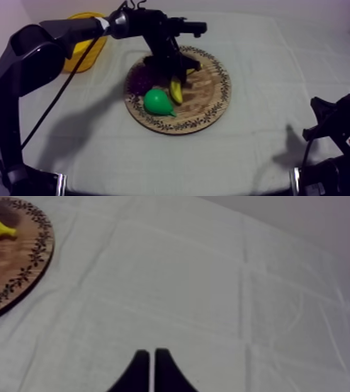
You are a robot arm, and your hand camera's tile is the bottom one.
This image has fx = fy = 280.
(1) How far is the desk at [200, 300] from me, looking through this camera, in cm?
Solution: 38.4cm
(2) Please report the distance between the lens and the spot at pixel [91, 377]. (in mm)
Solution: 265mm
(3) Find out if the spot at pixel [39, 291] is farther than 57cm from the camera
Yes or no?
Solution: No
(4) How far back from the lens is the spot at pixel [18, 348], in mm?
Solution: 262mm
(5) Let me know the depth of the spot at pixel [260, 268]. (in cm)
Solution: 48.2cm
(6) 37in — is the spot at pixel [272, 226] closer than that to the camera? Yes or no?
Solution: Yes
